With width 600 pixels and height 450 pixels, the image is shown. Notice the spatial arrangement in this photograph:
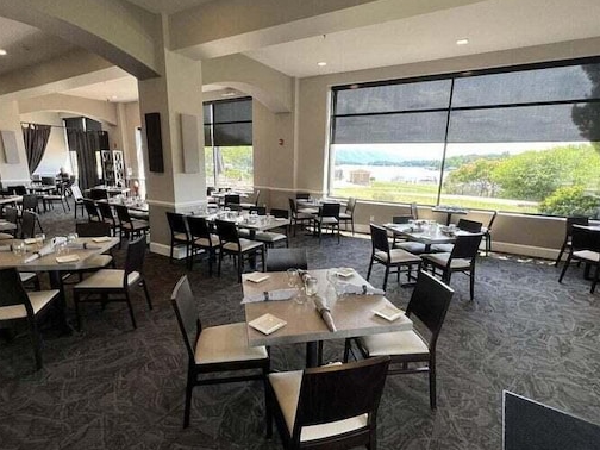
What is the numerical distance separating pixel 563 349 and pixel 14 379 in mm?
4711

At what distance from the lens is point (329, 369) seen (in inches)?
48.0

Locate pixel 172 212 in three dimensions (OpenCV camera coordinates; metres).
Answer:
(-2.04, -0.19, 5.08)

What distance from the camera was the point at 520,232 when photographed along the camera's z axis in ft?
20.2

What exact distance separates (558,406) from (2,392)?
13.2ft

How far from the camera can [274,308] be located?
6.80 ft

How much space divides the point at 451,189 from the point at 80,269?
264 inches

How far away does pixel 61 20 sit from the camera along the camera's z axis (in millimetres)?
3745

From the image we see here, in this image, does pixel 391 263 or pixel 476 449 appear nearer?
pixel 476 449

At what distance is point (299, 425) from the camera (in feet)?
4.26

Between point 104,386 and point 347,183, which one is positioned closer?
point 104,386

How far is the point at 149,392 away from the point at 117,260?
3.50m

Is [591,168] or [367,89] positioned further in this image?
[367,89]

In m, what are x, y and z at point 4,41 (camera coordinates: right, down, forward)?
(-5.20, -3.22, 5.68)

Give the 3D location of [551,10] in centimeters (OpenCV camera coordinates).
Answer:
(330, -281, 432)

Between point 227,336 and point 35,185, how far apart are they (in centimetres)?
1222

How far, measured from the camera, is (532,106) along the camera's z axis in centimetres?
588

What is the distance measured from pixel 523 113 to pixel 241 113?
690 cm

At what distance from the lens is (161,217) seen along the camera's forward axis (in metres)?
5.59

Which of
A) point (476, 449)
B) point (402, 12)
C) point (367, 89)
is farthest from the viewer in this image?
point (367, 89)

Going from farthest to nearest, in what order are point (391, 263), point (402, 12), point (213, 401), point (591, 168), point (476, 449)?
point (591, 168)
point (391, 263)
point (402, 12)
point (213, 401)
point (476, 449)

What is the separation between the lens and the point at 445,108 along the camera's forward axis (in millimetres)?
6625

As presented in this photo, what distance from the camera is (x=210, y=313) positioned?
3.56 metres
